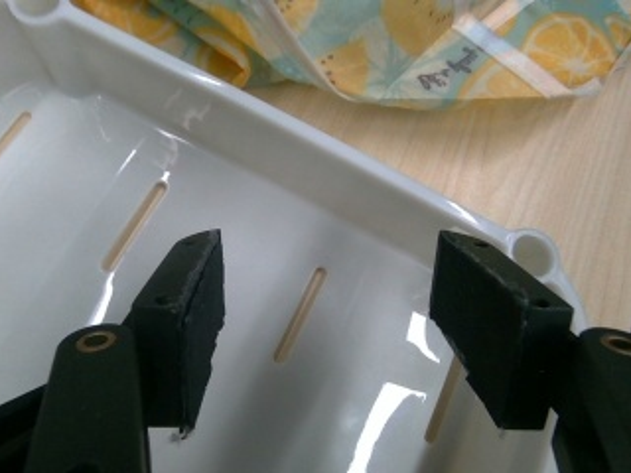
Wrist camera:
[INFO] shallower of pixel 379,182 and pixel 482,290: pixel 482,290
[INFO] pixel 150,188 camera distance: 15 centimeters
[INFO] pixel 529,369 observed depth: 7 centimeters
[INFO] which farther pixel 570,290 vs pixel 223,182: pixel 223,182
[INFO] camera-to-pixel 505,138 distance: 18 centimeters
